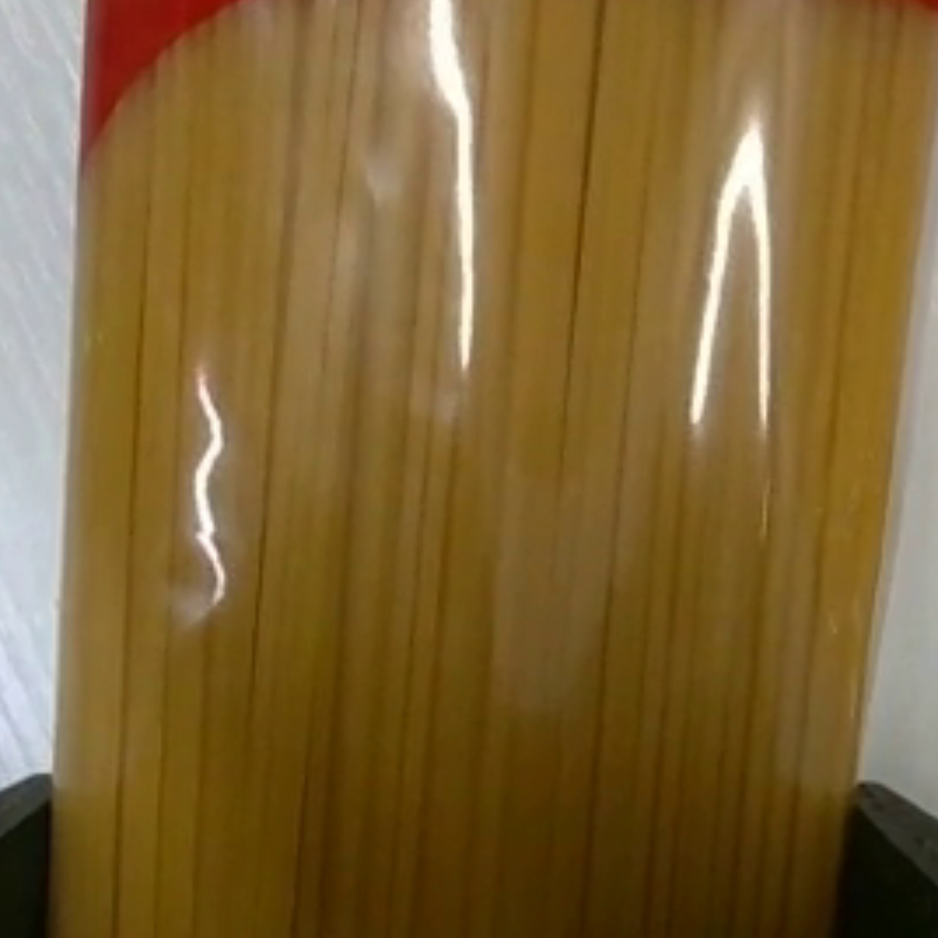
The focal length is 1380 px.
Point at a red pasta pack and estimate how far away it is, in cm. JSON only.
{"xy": [491, 687], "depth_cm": 11.3}
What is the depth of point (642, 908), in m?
0.118
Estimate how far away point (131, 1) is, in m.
0.115
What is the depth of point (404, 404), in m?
0.111
